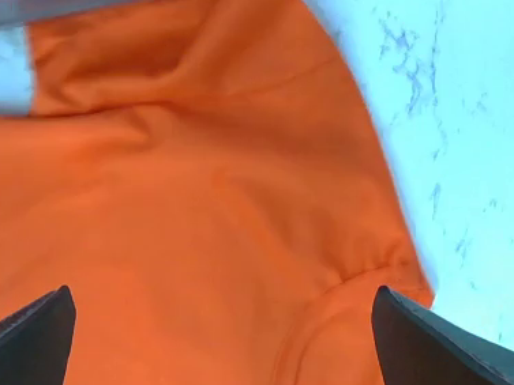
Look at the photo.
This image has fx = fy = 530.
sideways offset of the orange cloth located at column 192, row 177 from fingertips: Left 0.7 in.
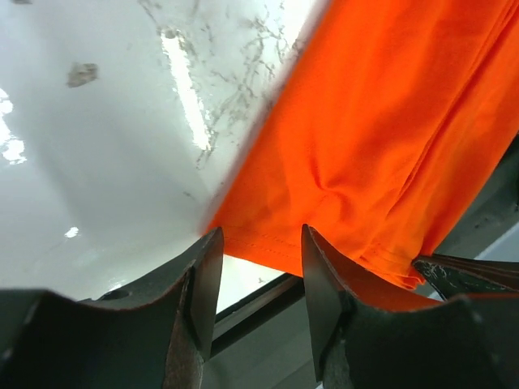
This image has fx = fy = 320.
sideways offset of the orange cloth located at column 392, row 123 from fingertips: Right 3.0 in.
